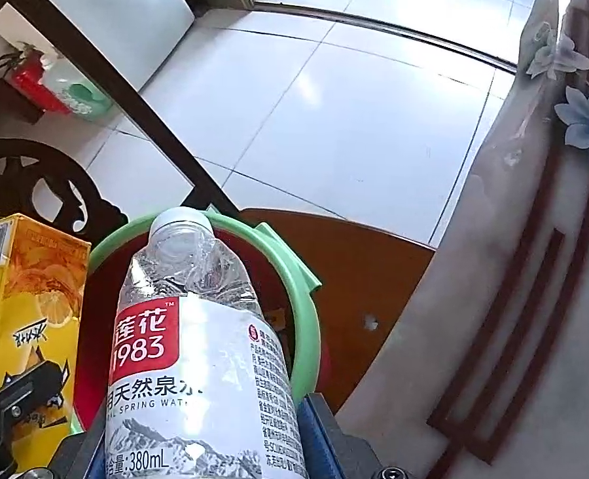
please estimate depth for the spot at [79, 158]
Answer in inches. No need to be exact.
55 inches

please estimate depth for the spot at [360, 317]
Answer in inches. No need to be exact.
20 inches

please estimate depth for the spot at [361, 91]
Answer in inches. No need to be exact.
47 inches

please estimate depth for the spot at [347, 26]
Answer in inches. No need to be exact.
52 inches

